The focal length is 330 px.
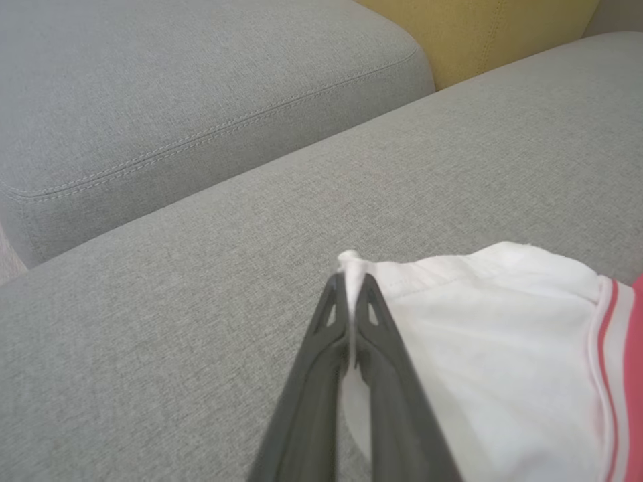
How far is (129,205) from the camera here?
1.060ft

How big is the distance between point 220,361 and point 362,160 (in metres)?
0.165

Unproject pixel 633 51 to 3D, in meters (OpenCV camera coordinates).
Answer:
(0.380, -0.234, 0.359)

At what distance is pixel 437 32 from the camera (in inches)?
19.04

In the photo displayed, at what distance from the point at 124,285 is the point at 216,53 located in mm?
309

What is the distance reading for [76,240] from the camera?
1.035 feet

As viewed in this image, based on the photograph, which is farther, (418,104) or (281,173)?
(418,104)

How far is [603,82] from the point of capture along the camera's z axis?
0.962 ft

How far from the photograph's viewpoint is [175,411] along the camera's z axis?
138mm

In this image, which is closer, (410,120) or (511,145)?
(511,145)

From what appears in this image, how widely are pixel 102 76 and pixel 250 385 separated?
38.5 centimetres

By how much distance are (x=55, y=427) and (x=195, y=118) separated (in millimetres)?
288

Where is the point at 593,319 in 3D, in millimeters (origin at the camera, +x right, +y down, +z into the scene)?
(121, 35, 132)

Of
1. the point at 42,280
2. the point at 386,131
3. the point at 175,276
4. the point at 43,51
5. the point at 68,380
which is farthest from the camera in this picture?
the point at 43,51

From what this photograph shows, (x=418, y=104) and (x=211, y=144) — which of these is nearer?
(x=418, y=104)

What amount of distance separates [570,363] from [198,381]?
15.8 cm

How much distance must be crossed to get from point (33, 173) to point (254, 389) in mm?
314

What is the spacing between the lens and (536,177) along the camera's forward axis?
0.682ft

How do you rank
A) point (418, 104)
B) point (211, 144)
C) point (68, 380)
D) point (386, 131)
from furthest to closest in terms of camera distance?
1. point (211, 144)
2. point (418, 104)
3. point (386, 131)
4. point (68, 380)

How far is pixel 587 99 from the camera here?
27.2 centimetres

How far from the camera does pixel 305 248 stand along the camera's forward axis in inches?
7.38

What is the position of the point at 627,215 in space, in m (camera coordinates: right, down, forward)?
(0.186, -0.016, 0.180)

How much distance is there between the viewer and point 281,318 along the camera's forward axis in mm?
160
